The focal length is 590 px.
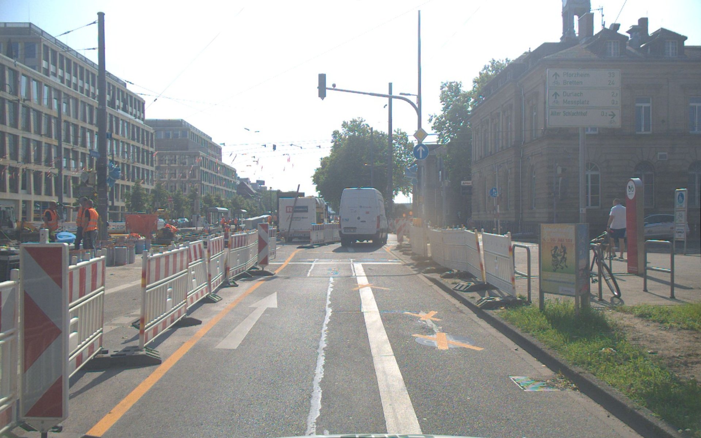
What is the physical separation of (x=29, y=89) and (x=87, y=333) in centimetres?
8235

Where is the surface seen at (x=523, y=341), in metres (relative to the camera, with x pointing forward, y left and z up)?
(7.08, -2.01, -1.44)

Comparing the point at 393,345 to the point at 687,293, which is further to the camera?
the point at 687,293

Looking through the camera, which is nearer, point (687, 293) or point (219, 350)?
point (219, 350)

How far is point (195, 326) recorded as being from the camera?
7828mm

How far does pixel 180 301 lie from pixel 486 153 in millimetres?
45048

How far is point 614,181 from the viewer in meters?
36.2

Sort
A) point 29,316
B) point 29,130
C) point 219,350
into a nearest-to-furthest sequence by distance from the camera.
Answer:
point 29,316 < point 219,350 < point 29,130

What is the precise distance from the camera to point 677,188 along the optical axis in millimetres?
36245

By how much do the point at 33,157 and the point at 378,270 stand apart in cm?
7245

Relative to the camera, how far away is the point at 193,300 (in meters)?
8.87

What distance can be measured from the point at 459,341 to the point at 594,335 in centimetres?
152

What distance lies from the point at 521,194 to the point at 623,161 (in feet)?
23.7

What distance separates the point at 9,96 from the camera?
69.4 meters

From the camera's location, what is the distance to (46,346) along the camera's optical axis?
11.8 feet

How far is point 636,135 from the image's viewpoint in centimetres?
3591

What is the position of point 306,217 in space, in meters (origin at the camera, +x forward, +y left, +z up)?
(33.19, 2.78, -0.11)

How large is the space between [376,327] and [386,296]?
2.95m

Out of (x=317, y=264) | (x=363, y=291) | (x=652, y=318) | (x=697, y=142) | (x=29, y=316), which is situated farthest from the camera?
(x=697, y=142)

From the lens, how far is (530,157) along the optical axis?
128 feet

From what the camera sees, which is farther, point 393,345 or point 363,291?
point 363,291

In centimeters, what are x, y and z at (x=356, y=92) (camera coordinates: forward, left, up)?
(2221, -2, 441)

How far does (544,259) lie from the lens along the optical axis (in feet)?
26.4
